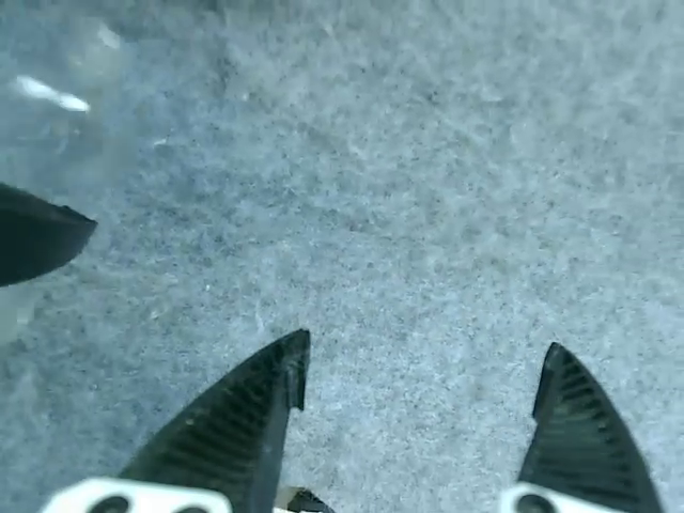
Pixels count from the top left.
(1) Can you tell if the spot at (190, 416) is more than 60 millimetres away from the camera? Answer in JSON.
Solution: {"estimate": true}
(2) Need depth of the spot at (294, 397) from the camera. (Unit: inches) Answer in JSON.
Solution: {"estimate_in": 4.4}
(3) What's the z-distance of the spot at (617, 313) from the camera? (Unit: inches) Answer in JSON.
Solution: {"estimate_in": 7.9}
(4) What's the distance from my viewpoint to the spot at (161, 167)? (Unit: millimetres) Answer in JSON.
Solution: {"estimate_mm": 179}
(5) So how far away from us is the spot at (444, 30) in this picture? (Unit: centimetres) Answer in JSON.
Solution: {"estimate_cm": 18.1}
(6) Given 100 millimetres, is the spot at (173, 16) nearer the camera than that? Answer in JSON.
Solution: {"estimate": false}
